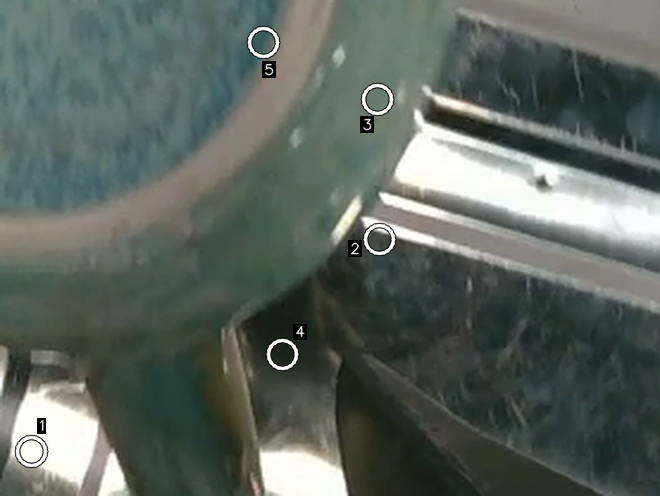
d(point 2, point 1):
85 mm
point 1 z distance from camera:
192 mm
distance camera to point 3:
109 mm
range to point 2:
192 mm
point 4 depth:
194 mm
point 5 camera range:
102 mm
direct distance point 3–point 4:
94 mm
